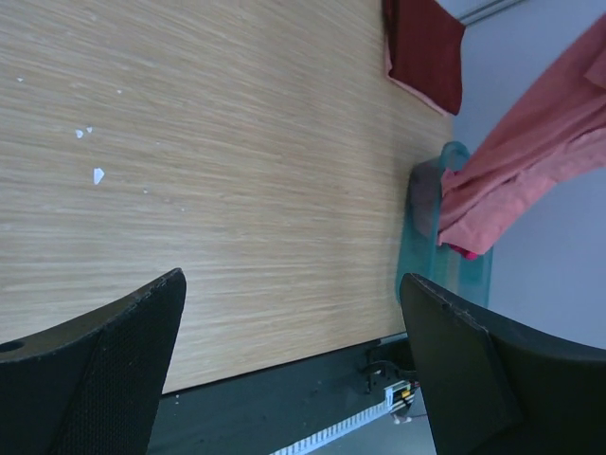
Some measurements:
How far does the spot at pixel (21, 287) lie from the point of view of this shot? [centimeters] I'd estimate 31.1 cm.
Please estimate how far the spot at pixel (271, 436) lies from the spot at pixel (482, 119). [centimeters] Around 80.0 cm.
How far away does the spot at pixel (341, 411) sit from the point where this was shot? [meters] Its depth is about 0.566 m.
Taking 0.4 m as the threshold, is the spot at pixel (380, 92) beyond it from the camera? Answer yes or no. Yes
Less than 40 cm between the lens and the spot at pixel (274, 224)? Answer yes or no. No
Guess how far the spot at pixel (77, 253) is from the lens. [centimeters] Approximately 34.1 cm.
